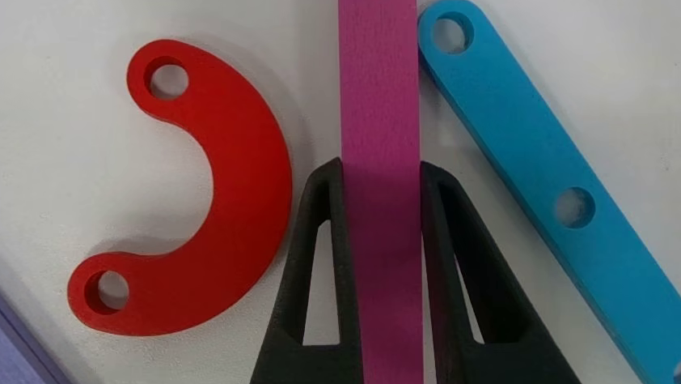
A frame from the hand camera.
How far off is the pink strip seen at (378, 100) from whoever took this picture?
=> 11.4 centimeters
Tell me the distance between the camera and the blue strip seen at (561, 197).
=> 12.6 centimeters
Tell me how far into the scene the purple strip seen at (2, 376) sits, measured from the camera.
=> 11.8 centimeters
